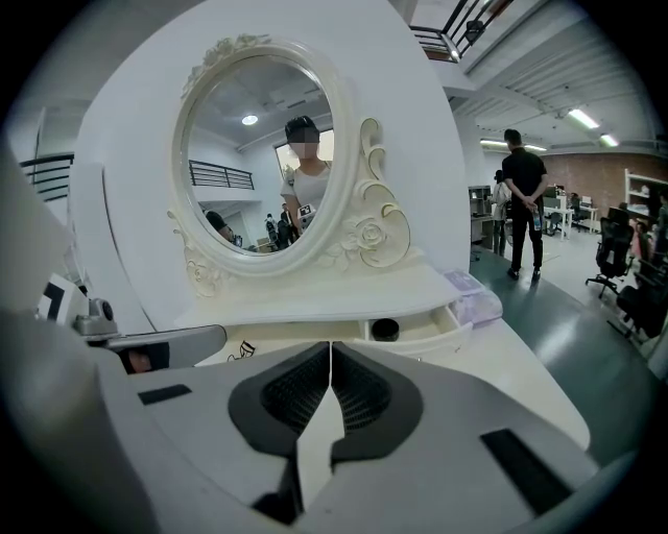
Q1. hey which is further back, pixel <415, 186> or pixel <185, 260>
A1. Pixel <185, 260>

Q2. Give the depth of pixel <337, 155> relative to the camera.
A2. ~26.5 centimeters

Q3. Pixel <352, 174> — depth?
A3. ~27.4 centimeters

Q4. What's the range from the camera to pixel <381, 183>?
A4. ~27.6 centimeters

